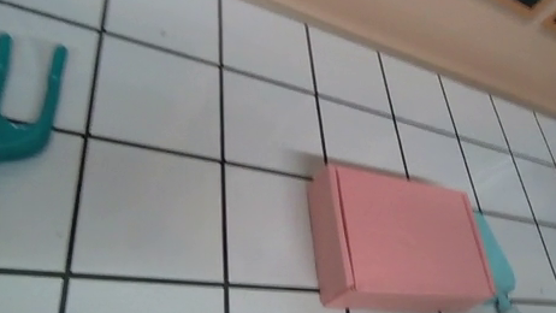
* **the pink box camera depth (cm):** 37
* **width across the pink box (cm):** 11
